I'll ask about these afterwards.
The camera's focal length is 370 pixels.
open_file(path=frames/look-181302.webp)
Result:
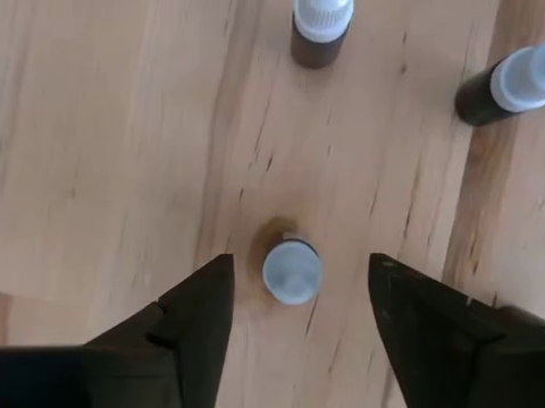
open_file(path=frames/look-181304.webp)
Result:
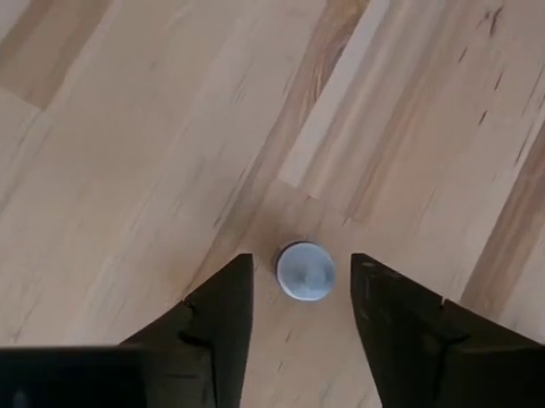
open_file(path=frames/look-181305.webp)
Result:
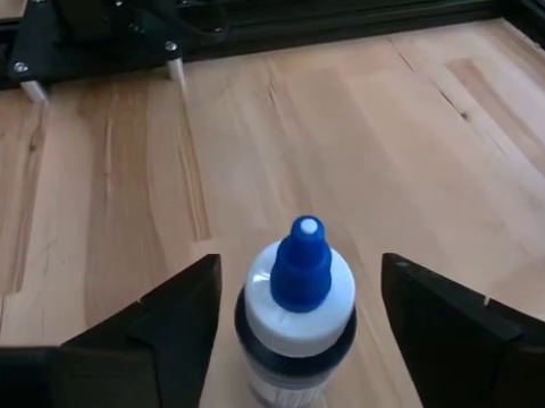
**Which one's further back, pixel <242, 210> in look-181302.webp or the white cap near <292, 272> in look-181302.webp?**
Pixel <242, 210> in look-181302.webp

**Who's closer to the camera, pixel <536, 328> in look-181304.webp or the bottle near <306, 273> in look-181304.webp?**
The bottle near <306, 273> in look-181304.webp

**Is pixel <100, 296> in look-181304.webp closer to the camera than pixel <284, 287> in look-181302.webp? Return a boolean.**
False

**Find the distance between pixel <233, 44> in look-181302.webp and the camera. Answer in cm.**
Roughly 14.4 cm

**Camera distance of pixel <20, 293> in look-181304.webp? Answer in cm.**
Roughly 14.4 cm

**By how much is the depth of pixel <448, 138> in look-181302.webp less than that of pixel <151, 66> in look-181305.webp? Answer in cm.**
15.1 cm

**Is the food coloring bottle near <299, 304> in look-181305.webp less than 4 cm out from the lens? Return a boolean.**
False

